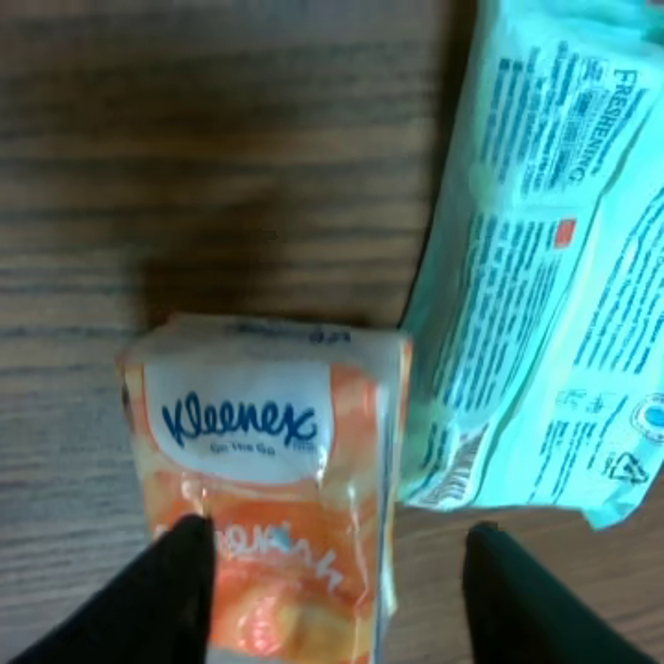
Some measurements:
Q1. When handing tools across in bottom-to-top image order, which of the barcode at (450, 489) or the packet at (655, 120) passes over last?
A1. the packet

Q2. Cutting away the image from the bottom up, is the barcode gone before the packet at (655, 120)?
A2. yes

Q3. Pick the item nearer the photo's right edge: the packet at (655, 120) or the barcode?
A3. the packet

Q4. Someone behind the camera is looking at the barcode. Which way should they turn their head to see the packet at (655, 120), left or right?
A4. right

